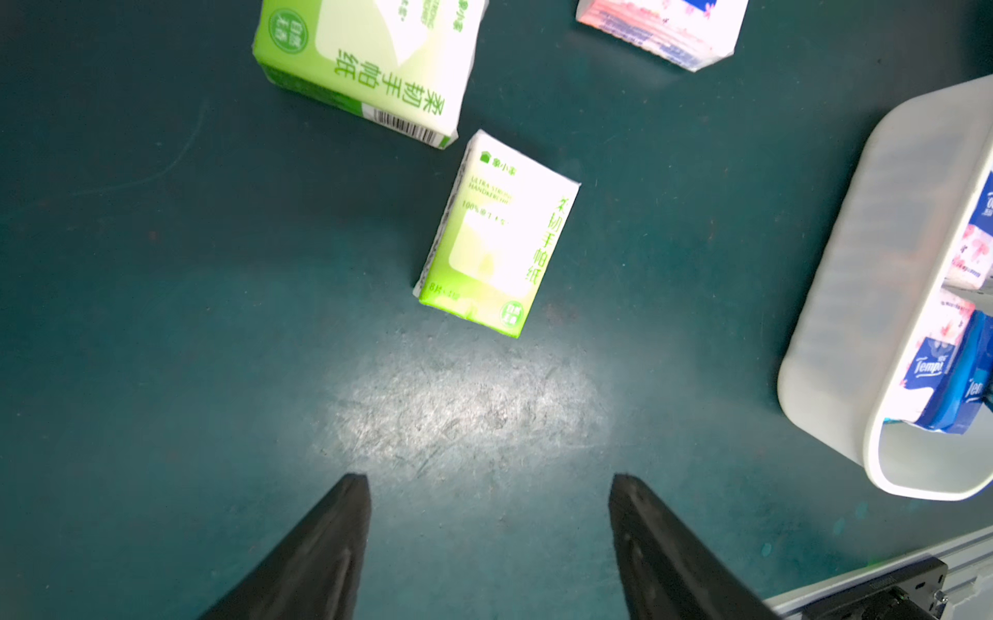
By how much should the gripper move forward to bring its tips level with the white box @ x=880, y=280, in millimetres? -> approximately 119 millimetres
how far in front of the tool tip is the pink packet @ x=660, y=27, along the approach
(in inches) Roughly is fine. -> approximately 5 inches
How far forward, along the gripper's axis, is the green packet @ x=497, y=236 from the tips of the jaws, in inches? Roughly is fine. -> approximately 3 inches
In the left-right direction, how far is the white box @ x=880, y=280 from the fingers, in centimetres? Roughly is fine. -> right 22 centimetres
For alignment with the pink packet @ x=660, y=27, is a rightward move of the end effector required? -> yes
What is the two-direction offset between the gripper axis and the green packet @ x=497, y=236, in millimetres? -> right 2 millimetres / up 44 millimetres
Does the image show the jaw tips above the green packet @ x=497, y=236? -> no
